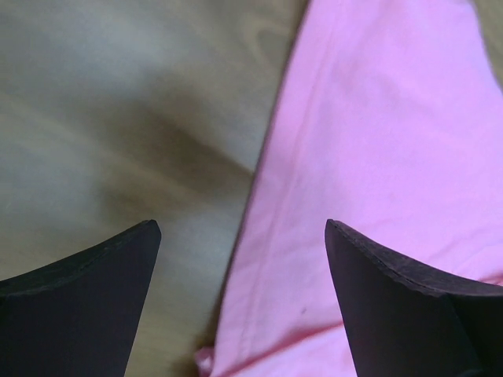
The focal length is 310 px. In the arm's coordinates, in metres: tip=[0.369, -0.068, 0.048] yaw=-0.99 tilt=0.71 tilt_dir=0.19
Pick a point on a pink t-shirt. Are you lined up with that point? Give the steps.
Pink t-shirt: at (385, 140)
Where the gripper would land if lowered vertically: (226, 208)
Error right in the picture ≈ 0.104 m
Error up in the picture ≈ 0.036 m
Picture right, in the arm's axes = (cos(yaw), sin(yaw)) = (cos(-0.99), sin(-0.99)) = (0.549, -0.836)
Picture up, in the arm's axes = (-sin(yaw), cos(yaw)) = (0.836, 0.549)
Move = error right × picture right + error up × picture up = 0.104 × (0.549, -0.836) + 0.036 × (0.836, 0.549) = (0.087, -0.067) m
Target = tip + move = (0.369, -0.068) + (0.087, -0.067) = (0.456, -0.135) m
Length of the move = √(0.087² + (-0.067)²) = 0.110 m
Lined up (within 0.02 m)? 0.110 ≥ 0.02, so no
